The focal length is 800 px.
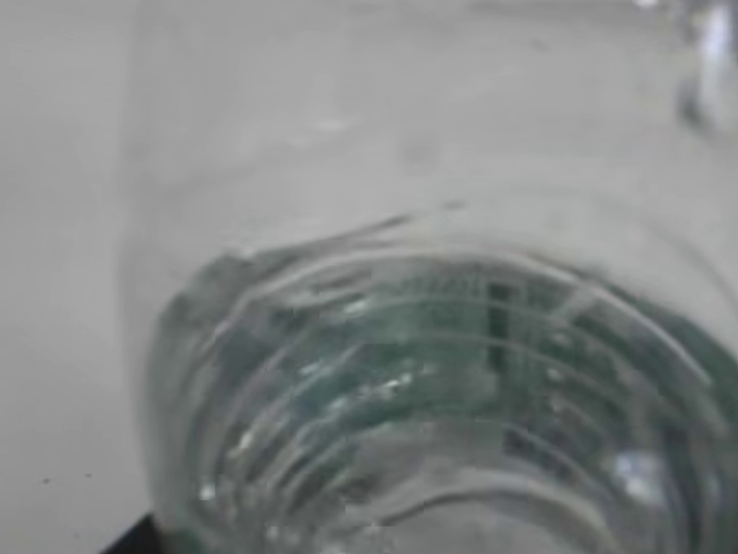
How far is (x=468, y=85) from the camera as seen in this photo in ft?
1.232

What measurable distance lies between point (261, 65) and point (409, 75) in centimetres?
7.0

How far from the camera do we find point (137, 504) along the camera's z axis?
179mm

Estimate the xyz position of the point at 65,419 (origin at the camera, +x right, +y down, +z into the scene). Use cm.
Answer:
(-7.2, 3.4, 19.8)

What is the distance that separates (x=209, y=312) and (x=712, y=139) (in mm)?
242

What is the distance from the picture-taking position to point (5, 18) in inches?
16.85

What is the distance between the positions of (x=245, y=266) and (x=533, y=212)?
11.0 cm

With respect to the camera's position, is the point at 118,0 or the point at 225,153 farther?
the point at 118,0

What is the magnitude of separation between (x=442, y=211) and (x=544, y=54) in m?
0.157

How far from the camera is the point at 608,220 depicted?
29.1 centimetres

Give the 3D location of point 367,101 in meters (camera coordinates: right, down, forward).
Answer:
(-0.001, -0.078, 0.357)

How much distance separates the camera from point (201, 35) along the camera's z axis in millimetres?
408

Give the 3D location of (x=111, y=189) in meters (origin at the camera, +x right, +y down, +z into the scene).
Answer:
(-0.090, -0.031, 0.290)

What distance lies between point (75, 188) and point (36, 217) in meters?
0.022

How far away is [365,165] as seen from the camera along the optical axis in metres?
0.313

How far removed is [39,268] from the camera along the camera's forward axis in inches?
9.79

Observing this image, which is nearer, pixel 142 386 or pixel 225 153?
pixel 142 386

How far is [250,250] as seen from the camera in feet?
0.850

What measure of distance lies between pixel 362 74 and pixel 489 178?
10.0cm

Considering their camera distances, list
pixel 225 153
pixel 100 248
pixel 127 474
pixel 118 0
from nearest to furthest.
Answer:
pixel 127 474 → pixel 100 248 → pixel 225 153 → pixel 118 0

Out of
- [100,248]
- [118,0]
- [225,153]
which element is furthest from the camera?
[118,0]

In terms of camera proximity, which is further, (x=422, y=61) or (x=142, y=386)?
(x=422, y=61)

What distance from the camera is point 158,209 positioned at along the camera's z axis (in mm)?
278
